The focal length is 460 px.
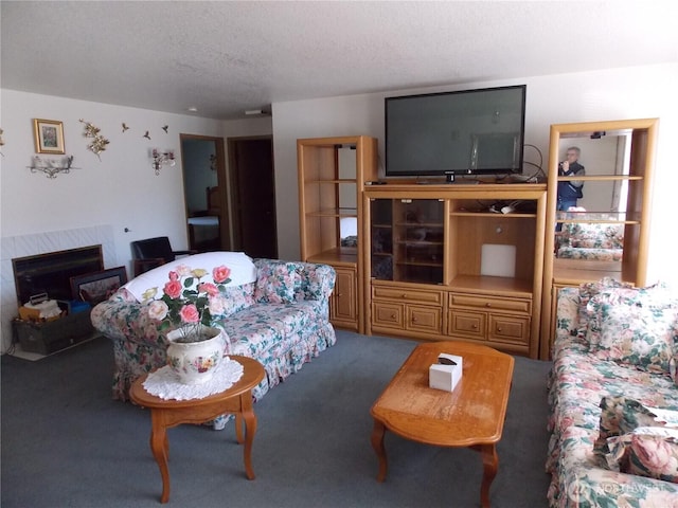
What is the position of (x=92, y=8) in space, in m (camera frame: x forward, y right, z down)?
(2.17, -1.15, -1.15)

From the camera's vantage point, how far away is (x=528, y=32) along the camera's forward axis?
2592 mm

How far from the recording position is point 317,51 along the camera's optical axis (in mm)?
2914

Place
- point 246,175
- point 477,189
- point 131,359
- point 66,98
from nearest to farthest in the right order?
1. point 131,359
2. point 477,189
3. point 66,98
4. point 246,175

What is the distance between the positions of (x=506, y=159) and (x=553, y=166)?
40 cm

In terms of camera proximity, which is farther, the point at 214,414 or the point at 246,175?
the point at 246,175

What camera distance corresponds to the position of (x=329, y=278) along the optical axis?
3861 millimetres

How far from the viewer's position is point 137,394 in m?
2.05

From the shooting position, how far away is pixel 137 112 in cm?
492

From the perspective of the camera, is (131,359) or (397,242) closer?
(131,359)

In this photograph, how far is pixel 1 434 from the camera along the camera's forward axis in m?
2.77

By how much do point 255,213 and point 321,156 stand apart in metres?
2.46

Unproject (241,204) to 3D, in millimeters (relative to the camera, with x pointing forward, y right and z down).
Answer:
(6301, -1331, -669)

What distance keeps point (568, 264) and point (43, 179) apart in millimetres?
4570

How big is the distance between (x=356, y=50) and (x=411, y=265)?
1862 mm

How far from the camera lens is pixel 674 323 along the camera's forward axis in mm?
2486

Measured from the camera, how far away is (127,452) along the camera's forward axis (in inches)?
100

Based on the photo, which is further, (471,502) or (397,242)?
(397,242)

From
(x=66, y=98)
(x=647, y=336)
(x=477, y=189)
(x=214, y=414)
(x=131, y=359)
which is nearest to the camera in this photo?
(x=214, y=414)

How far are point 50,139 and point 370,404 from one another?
3613 millimetres

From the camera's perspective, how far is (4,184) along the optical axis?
383 cm

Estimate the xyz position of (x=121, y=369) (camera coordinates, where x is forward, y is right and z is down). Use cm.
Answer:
(305, -143, 76)

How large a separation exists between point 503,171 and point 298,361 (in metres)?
2.19
